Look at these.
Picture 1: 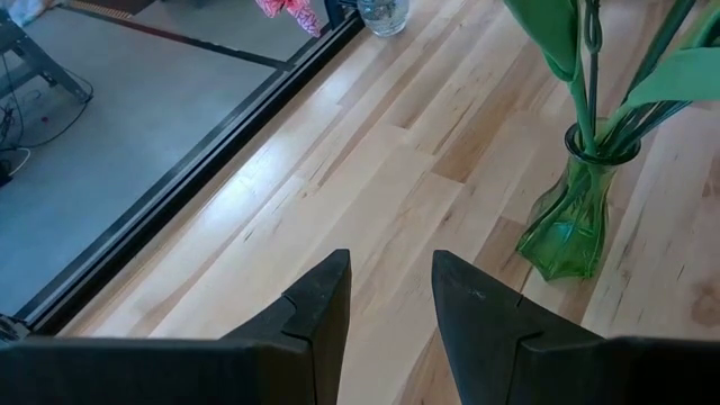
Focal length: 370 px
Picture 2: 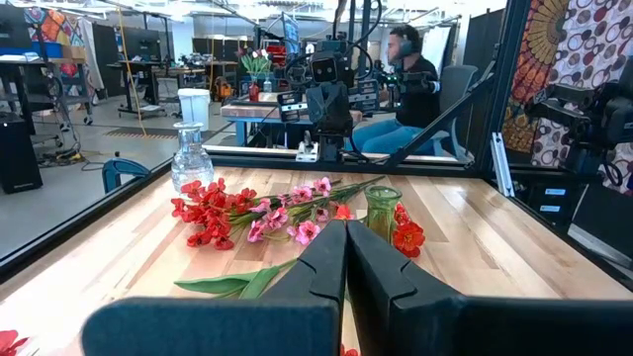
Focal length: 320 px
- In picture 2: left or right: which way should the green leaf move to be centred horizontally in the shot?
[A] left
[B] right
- B
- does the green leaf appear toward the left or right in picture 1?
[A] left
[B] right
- B
